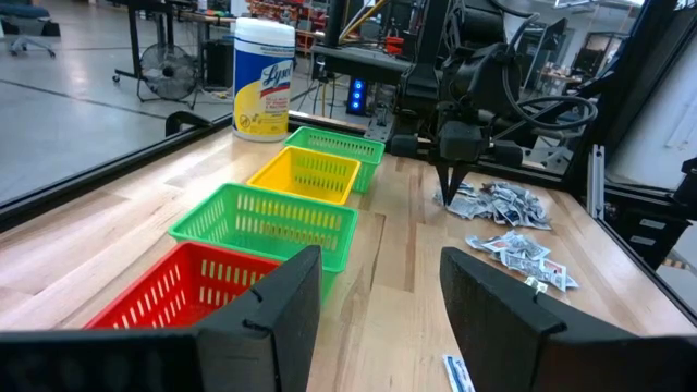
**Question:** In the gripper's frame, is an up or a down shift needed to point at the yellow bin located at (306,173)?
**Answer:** It's down.

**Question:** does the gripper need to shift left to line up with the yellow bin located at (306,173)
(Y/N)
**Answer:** Y

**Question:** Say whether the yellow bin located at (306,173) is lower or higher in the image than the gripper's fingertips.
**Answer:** In the image, the yellow bin located at (306,173) appears higher than the gripper's fingertips.

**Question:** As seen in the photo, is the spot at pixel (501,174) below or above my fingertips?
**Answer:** The spot at pixel (501,174) appears above the fingertips in the photo.

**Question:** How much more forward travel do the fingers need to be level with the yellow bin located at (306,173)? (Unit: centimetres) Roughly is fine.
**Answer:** It's 38 centimetres.

